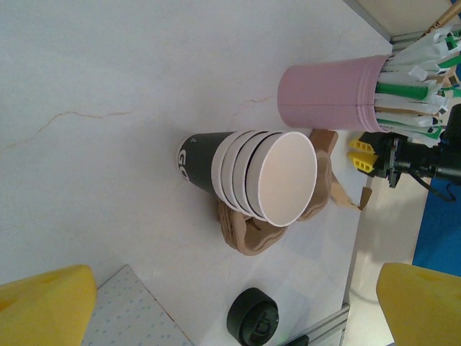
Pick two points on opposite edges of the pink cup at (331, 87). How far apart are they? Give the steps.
Physical span: about 9.6 cm
Opposite edges: (330, 129), (333, 62)
Span in pixels = sqrt((333 - 330)^2 + (129 - 62)^2) = 67 px
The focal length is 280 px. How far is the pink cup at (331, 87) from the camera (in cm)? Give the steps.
Distance from the camera = focal length * physical span / span in pixels = 280 * 9.6 / 67 = 40.1 cm
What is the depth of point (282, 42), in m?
0.447
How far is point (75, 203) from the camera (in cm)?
29.2
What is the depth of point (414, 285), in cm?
7.6
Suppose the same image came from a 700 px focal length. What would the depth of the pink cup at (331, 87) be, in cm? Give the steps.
Distance from the camera = focal length * physical span / span in pixels = 700 * 9.6 / 67 = 100.3 cm
